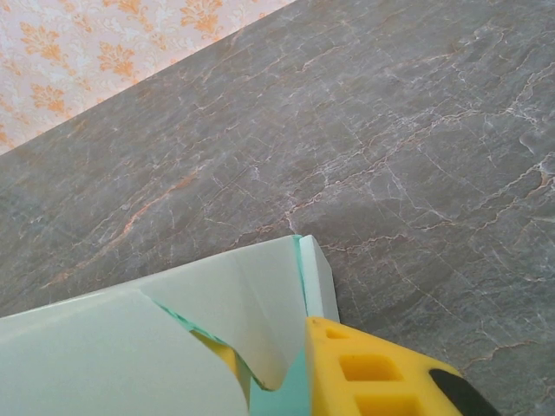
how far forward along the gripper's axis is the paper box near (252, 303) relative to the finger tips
0.4 inches
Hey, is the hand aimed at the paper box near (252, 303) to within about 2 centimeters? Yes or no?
Yes
